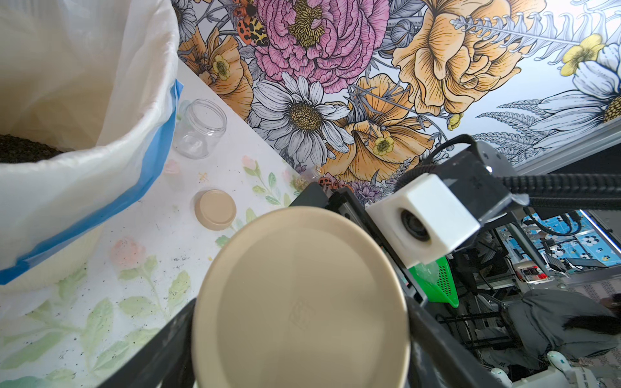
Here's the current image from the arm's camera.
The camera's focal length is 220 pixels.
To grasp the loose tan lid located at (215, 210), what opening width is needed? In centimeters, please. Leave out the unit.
8.5
